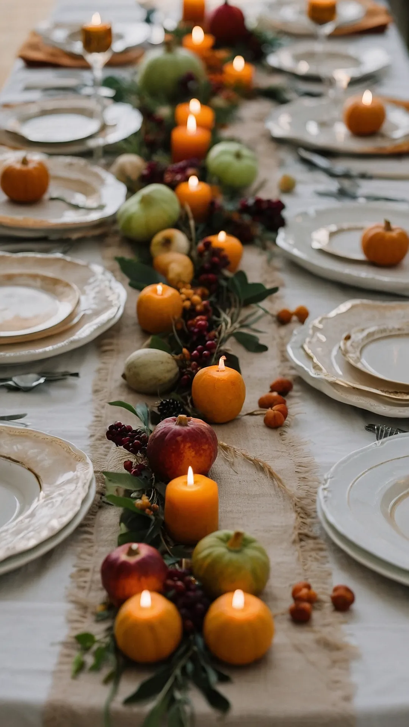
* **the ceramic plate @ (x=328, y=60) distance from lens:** 10 feet
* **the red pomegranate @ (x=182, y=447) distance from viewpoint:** 5 feet
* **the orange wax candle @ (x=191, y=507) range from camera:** 4 feet
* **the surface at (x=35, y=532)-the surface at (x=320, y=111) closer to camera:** the surface at (x=35, y=532)
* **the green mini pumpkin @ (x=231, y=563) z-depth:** 4 feet
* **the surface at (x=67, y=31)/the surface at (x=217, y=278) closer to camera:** the surface at (x=217, y=278)
